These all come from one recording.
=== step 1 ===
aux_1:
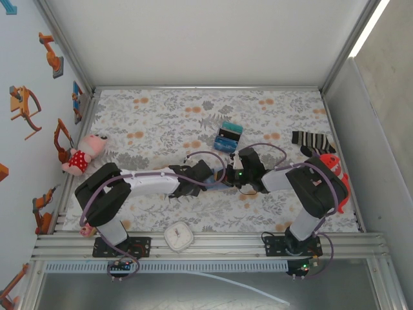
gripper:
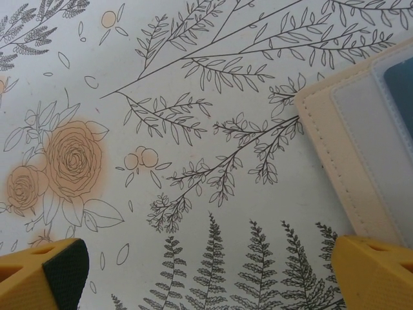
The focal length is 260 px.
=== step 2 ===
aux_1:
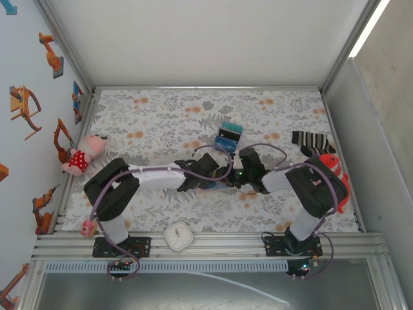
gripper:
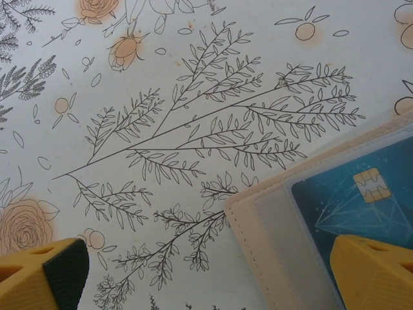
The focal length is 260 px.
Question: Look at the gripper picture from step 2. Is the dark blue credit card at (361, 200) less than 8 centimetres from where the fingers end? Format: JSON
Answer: {"value": true}

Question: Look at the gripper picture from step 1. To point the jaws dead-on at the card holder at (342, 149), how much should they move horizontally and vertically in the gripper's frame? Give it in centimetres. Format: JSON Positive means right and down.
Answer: {"right_cm": 4.8, "down_cm": -3.4}

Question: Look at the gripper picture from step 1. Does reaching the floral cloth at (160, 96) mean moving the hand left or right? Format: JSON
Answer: {"value": "left"}

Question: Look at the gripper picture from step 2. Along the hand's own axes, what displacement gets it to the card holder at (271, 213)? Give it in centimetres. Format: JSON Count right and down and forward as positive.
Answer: {"right_cm": 2.7, "down_cm": -0.2, "forward_cm": 1.9}

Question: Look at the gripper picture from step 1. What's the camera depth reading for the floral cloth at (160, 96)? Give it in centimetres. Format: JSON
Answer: {"value_cm": 12.2}

